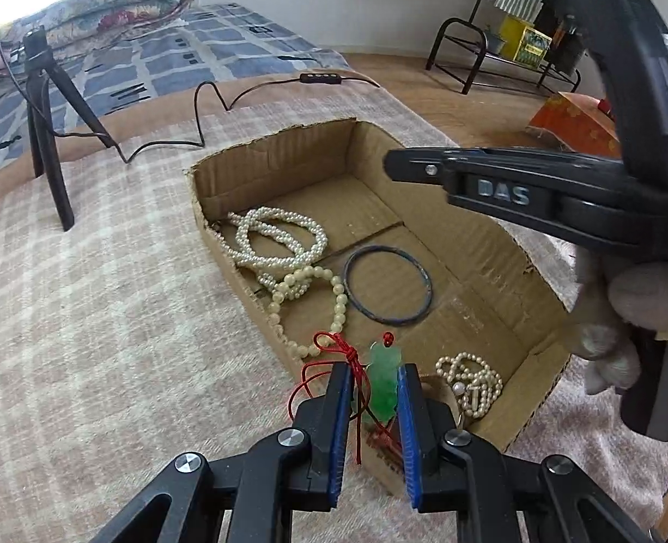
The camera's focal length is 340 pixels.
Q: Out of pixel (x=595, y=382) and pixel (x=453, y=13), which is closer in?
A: Pixel (x=595, y=382)
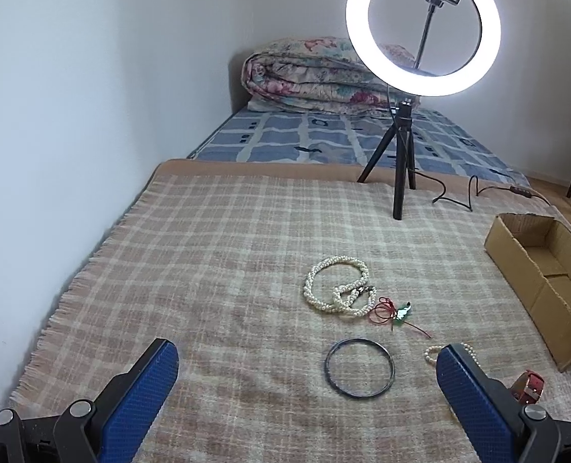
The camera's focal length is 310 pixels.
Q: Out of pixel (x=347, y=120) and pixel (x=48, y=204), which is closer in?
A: Pixel (x=48, y=204)
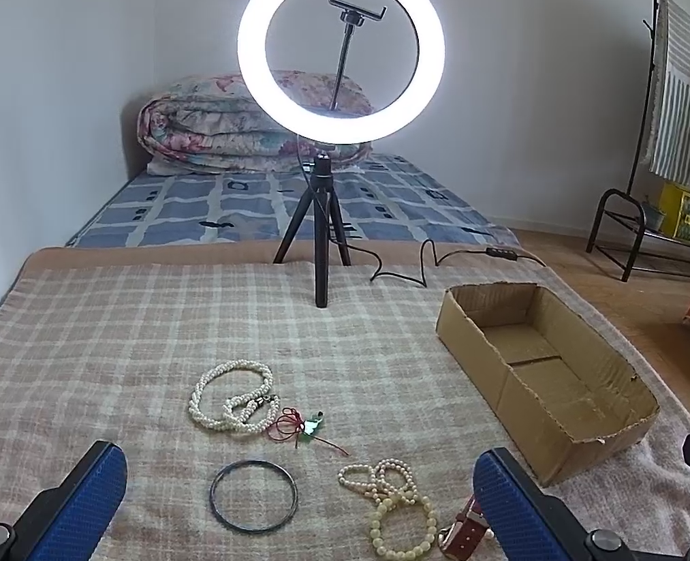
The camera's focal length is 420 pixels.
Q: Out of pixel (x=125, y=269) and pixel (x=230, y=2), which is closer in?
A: Pixel (x=125, y=269)
